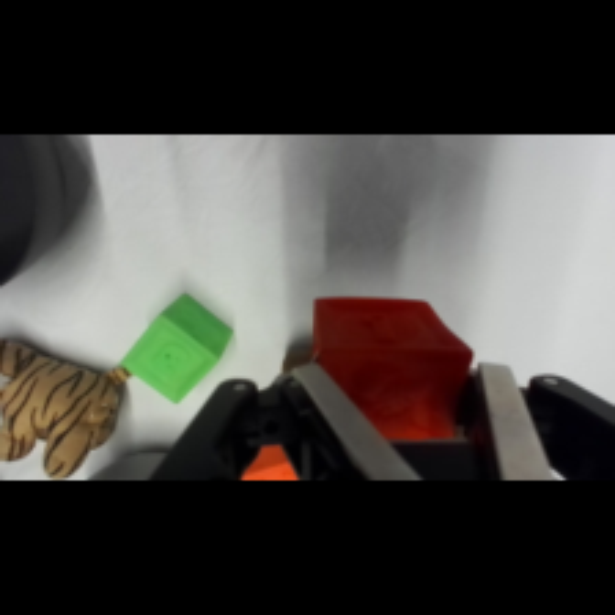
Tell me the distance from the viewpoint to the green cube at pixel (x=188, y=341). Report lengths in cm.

Its depth is about 24.4 cm.

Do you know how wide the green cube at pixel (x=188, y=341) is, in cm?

6.9 cm or so.

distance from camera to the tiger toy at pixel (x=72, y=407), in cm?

The tiger toy at pixel (x=72, y=407) sits about 26.5 cm away.

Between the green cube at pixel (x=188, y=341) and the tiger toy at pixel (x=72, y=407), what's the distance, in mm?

That's roughly 115 mm.

